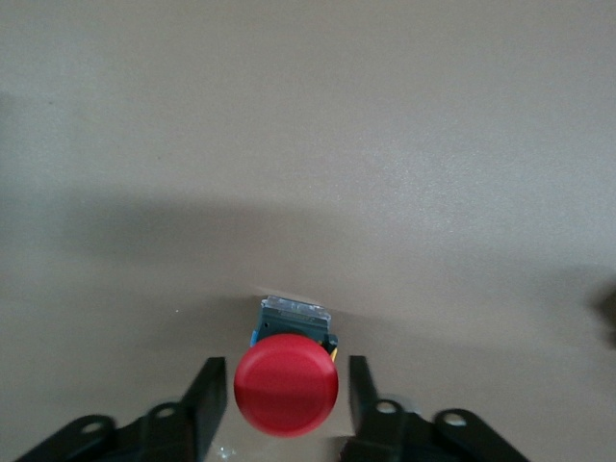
How far must the fingertips go to be at the red cap? I estimate 3.1 cm.
